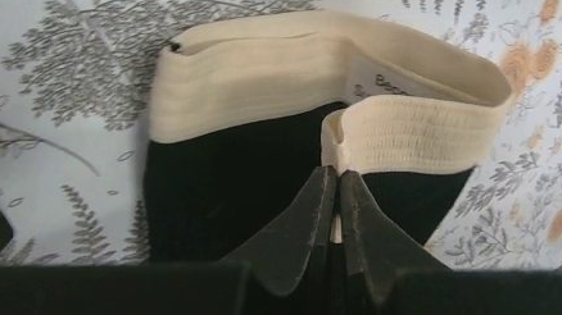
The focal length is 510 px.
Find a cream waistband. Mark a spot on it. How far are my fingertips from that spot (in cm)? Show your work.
Where the fingertips would meet: pixel (336, 180), depth ~ 14.9 cm
Cream waistband: pixel (250, 69), depth ~ 19.9 cm
Forward = object depth - fingertip depth = 19.9 - 14.9 = 5.0 cm
Right of the fingertips ~ -3.4 cm
Down from the fingertips ~ -3.8 cm
Distance = sqrt(forward**2 + right**2 + down**2) = sqrt(5.0**2 + (-3.4)**2 + (-3.8)**2) = 7.1 cm
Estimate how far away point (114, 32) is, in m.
0.17
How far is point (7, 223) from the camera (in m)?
0.15
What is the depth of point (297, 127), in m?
0.23
